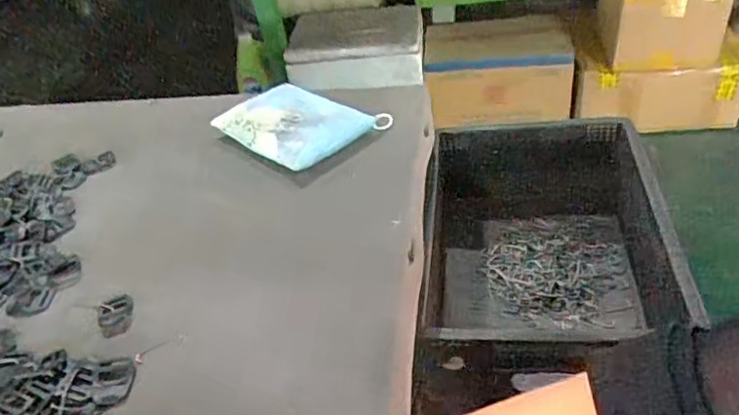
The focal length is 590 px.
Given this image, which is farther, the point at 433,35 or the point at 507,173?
the point at 433,35

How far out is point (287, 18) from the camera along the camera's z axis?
6.492 ft

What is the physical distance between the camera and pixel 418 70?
73.03 inches

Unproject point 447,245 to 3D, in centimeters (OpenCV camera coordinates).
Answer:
(10.2, 4.9, 77.5)

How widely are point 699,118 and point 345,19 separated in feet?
3.898

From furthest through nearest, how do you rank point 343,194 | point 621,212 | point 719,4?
point 719,4
point 621,212
point 343,194

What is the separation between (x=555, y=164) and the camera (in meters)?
0.772

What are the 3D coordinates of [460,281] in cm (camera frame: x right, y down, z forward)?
(11.2, 9.0, 72.5)

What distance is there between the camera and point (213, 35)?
6.603ft

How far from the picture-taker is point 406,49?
1.765 meters

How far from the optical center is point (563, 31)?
1.984 meters

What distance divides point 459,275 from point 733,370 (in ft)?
1.622

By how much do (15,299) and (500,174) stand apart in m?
0.572

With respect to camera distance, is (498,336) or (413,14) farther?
(413,14)

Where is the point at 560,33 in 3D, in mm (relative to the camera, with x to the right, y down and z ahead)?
(634, -579, 1969)

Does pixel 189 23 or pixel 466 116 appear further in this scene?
pixel 189 23

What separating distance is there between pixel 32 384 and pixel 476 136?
56.5 cm

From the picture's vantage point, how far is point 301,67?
1798 millimetres

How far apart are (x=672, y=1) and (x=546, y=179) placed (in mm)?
1262

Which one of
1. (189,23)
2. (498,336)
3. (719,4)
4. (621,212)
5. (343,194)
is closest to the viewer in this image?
(498,336)

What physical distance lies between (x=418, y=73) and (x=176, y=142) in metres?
1.248

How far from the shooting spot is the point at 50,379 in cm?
45.8

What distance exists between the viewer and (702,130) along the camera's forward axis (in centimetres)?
193.1
